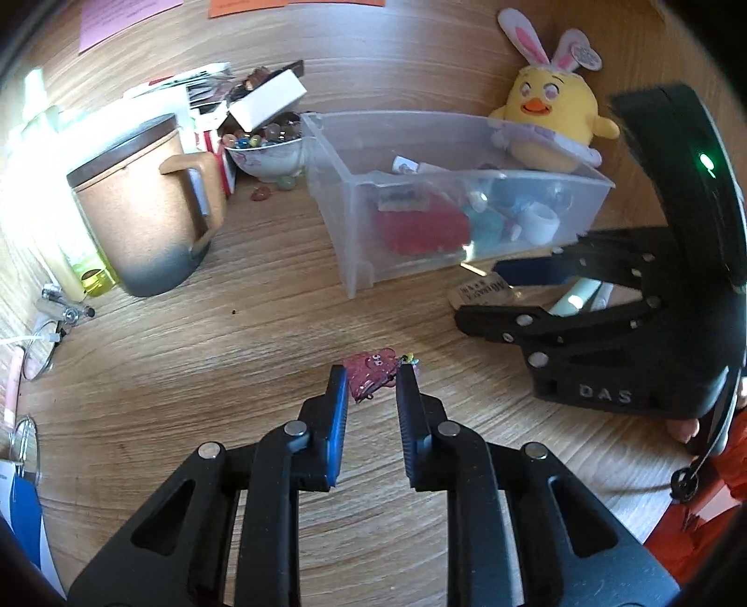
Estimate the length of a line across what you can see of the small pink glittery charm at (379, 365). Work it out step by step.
Actual size ≈ 1.8 cm
Edges: (375, 350), (386, 387)
Size in pixels = √((386 - 375)² + (387 - 350)²) = 39 px
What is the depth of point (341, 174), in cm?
11.9
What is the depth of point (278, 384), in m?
0.13
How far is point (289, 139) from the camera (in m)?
0.23
